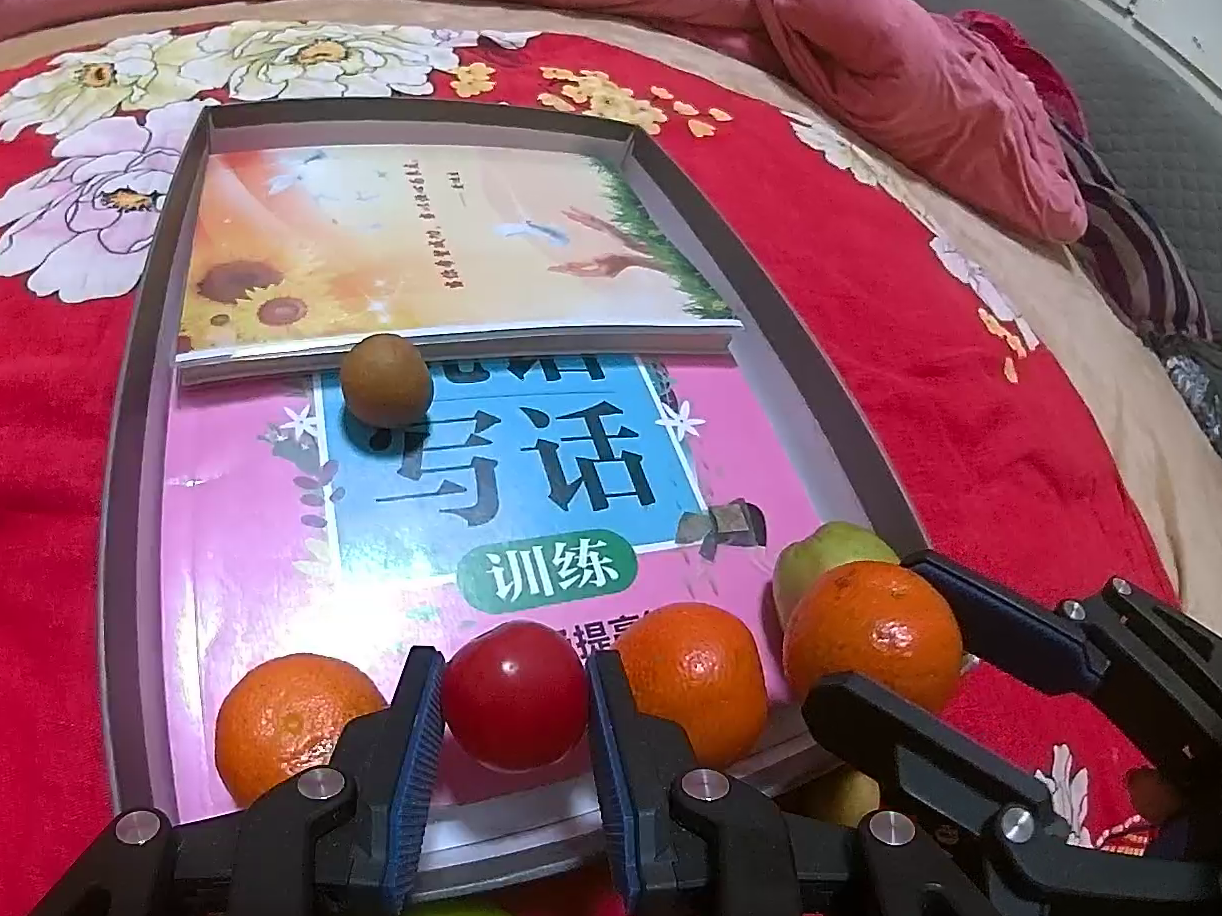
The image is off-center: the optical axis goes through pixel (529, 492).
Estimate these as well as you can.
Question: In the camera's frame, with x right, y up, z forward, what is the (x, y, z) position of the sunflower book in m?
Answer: -0.022, 0.097, 0.217

